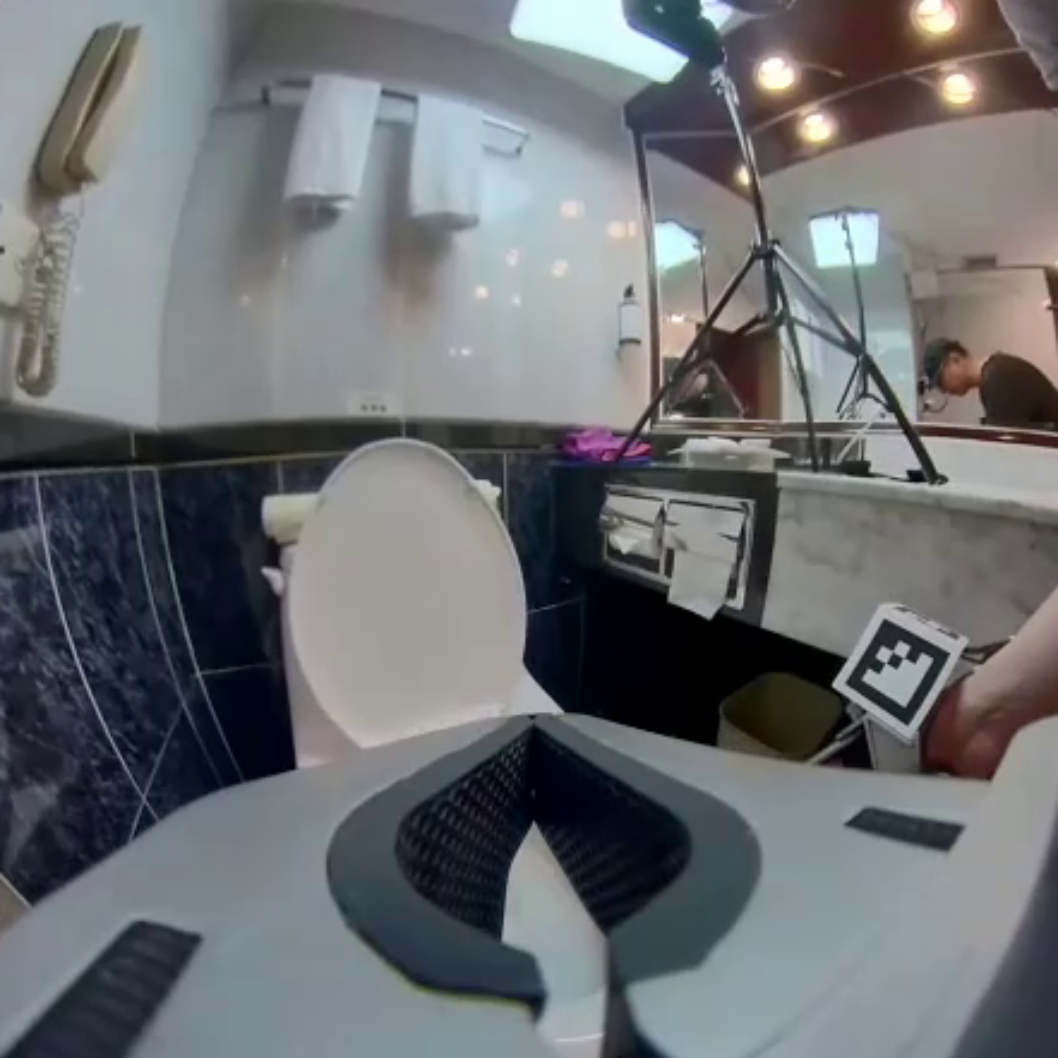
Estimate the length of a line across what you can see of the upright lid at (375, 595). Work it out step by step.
Physical size: about 35.9 cm
Endpoints: (282, 618), (517, 562)
Size in pixels = sqrt((517 - 282)^2 + (618 - 562)^2) = 242 px
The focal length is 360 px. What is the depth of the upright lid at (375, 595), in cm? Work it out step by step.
Depth = focal length * physical size / size in pixels = 360 * 35.9 / 242 = 53.4 cm
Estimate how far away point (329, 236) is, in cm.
53.5
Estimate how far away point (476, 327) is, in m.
0.718
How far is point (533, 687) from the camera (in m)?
0.654
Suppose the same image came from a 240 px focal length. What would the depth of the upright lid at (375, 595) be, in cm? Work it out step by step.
Depth = focal length * physical size / size in pixels = 240 * 35.9 / 242 = 35.6 cm
